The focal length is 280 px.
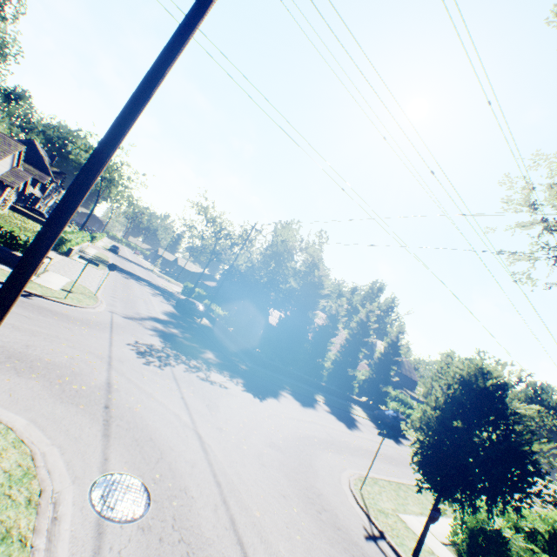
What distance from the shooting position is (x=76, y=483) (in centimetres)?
498

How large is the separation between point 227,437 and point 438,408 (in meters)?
7.01

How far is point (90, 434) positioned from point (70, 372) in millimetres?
2790

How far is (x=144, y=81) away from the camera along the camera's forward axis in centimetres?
382

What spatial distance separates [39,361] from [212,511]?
6.32 m

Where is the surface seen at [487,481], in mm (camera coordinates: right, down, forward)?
(5704, 5538, 7590)

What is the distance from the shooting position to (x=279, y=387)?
20156mm

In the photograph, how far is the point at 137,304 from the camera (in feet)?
73.3

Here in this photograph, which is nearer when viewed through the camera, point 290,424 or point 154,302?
point 290,424

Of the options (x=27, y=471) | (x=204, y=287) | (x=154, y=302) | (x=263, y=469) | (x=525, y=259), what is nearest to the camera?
(x=27, y=471)

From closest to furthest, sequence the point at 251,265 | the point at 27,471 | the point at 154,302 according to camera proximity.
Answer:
1. the point at 27,471
2. the point at 154,302
3. the point at 251,265

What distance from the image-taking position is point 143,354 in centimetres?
1254

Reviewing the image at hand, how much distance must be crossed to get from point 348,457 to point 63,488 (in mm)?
12467

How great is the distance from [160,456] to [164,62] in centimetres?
799

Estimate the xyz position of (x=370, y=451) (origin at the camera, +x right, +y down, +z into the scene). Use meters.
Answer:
(5.44, 10.24, 16.50)

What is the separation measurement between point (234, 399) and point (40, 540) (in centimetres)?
952

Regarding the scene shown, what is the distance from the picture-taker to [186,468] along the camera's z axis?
6.84 meters

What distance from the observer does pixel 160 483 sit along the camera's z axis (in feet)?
19.6

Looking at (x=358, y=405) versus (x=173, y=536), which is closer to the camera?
(x=173, y=536)

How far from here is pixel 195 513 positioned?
18.8 ft

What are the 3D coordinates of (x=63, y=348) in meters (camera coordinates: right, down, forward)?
(-7.23, 2.35, 9.35)

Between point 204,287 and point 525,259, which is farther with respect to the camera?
point 204,287

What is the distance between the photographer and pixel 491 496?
288 inches
